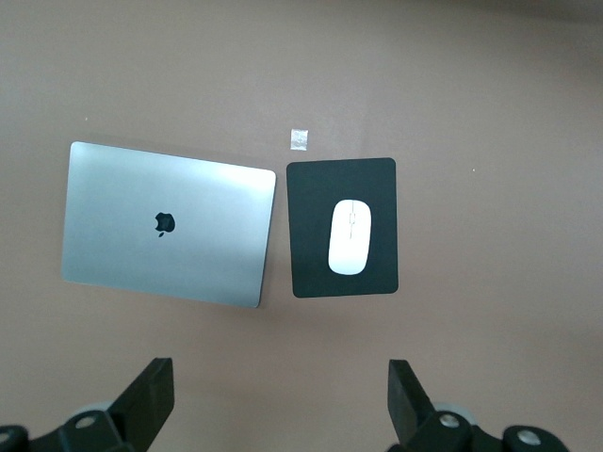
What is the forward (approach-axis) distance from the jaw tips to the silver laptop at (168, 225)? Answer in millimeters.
383mm
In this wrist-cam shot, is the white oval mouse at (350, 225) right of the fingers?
yep
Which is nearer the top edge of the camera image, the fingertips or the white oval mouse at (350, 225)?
the white oval mouse at (350, 225)
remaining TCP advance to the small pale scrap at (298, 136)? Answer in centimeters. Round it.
39cm
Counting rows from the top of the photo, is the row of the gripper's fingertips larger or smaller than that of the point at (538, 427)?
smaller
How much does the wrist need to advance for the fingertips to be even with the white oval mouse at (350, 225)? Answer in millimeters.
394mm
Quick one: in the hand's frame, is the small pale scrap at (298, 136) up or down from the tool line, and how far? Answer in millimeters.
up: 168mm
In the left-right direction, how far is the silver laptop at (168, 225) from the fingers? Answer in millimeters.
left: 193mm
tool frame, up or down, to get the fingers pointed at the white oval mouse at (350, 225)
up
